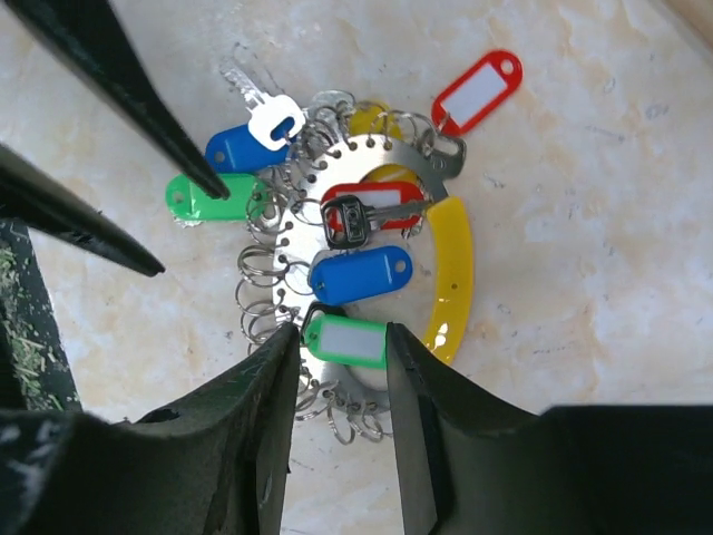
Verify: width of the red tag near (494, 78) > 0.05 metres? no
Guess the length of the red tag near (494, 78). around 0.046 metres
